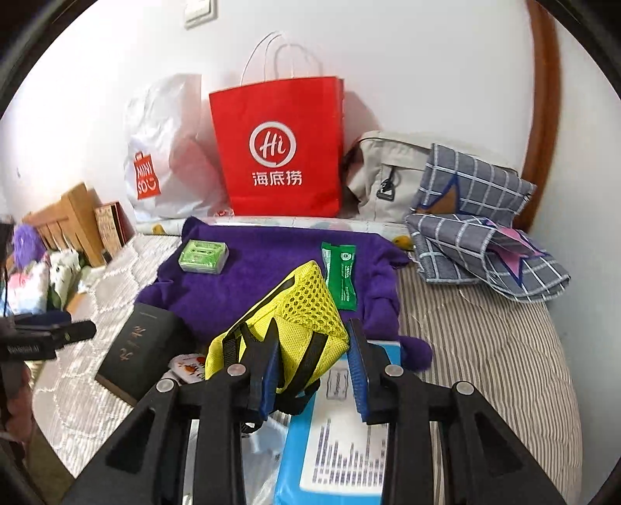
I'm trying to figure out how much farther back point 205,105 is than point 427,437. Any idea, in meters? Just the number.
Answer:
0.354
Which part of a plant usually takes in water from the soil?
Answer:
The roots.
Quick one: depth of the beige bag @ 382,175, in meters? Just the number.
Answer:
0.398
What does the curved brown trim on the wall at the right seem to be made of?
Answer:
Wood.
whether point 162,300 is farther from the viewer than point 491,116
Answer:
no
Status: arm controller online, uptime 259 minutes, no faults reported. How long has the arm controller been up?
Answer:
The arm controller has been up for 259 minutes.
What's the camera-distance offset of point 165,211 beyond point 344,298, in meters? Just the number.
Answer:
0.121
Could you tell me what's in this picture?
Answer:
Two black gripper arms hold a yellow mesh pouch with black straps over a bed or couch covered with bags, a purple cloth, a black box and other household items.
